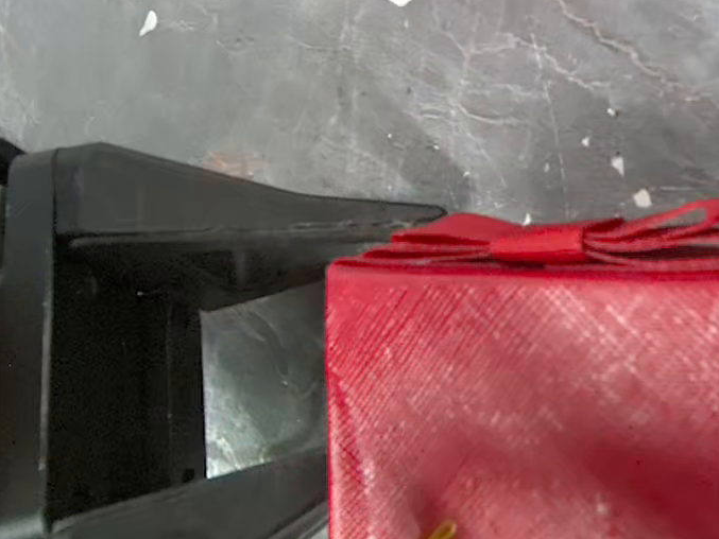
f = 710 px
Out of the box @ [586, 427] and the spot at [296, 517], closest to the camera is the box @ [586, 427].
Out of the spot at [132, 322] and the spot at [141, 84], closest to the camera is the spot at [132, 322].
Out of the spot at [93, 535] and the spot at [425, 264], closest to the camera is the spot at [425, 264].
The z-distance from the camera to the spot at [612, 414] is 9.2 cm.
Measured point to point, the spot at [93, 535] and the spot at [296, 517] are 3.3 cm apart.
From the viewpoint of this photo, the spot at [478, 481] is 10.6 cm away.
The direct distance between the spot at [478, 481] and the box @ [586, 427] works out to 1.9 cm.
